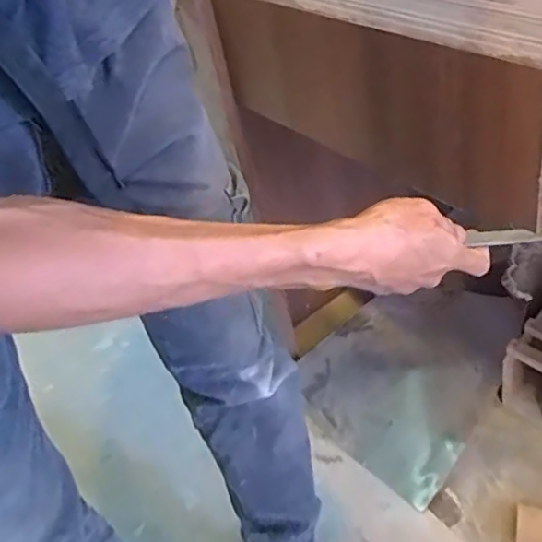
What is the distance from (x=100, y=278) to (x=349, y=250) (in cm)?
14.5

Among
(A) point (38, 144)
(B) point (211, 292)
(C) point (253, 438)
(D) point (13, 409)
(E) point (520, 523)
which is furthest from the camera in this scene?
(E) point (520, 523)

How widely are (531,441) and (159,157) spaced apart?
2.562ft

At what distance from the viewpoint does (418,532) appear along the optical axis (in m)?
0.887

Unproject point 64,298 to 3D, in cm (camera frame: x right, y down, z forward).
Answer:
(-10.2, 1.0, 32.4)

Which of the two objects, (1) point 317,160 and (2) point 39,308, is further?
(1) point 317,160

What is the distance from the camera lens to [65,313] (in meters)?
0.329

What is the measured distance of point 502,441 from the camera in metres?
0.960

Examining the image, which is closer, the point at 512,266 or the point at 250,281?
the point at 250,281

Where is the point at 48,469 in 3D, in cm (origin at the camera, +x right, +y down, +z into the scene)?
(-17.6, 15.6, 55.0)

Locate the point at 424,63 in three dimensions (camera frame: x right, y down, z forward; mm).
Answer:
(135, -184, 479)

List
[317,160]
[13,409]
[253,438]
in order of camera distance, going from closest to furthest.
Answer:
1. [13,409]
2. [253,438]
3. [317,160]

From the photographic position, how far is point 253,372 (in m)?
0.657

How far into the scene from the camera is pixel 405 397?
3.414 ft

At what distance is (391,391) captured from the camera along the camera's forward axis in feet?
3.470

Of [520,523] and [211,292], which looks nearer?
[211,292]

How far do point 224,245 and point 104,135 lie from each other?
0.176 m

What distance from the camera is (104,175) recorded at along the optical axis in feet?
1.532

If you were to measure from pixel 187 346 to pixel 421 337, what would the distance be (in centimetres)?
66.2

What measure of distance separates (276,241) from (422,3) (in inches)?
9.69

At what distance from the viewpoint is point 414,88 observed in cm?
50.6

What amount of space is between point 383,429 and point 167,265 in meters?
0.750

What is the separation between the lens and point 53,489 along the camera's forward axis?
1.806 ft
